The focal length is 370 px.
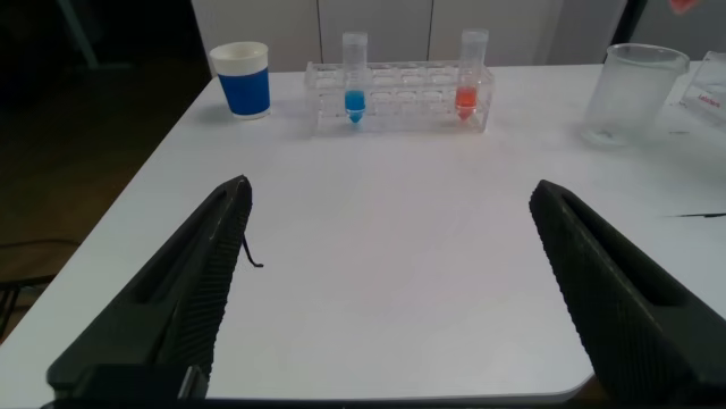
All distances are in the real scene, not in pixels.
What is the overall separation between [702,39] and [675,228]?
66.67 inches

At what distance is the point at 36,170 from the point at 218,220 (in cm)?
238.9

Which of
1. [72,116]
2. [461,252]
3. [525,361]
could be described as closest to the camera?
[525,361]

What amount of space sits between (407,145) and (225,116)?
27.9cm

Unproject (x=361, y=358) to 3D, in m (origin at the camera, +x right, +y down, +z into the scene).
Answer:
(0.004, 0.108, 0.256)

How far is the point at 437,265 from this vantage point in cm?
31.8

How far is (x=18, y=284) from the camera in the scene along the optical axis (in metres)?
0.985

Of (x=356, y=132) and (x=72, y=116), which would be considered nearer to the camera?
(x=356, y=132)

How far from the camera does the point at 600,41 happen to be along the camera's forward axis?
119.8 centimetres

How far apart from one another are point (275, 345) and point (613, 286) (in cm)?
23.4

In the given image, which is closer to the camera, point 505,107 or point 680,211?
point 680,211

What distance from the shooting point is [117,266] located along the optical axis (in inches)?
12.80

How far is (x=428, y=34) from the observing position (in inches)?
52.95

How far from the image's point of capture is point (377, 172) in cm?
42.6

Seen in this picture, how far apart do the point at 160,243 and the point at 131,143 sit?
6.698 feet

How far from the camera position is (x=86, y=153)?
197.3 cm

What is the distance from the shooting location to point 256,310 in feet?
0.942

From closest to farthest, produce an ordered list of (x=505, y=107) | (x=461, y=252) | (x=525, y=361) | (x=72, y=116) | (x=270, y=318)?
(x=525, y=361) < (x=270, y=318) < (x=461, y=252) < (x=505, y=107) < (x=72, y=116)

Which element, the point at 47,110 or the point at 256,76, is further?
the point at 47,110

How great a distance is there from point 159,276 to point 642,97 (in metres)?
0.518

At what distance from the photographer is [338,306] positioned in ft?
0.945

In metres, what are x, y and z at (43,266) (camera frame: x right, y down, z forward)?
(-1.168, 0.236, 1.356)

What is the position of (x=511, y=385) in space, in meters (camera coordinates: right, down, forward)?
(0.101, 0.119, 0.238)
